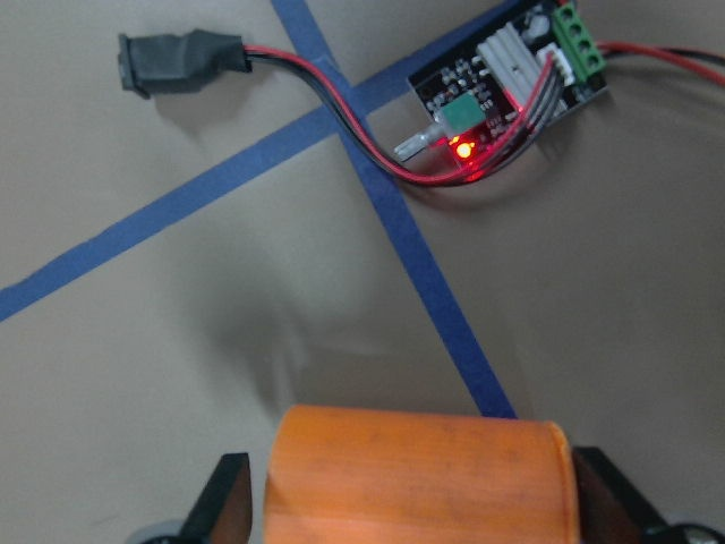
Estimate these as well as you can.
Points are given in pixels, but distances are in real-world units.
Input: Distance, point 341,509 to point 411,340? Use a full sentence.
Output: A string stretched from point 341,509 to point 411,340 would measure 58 mm.
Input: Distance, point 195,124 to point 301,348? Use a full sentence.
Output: A string stretched from point 195,124 to point 301,348 would measure 83 mm.
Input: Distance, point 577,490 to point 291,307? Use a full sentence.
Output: A string stretched from point 577,490 to point 291,307 would measure 101 mm.
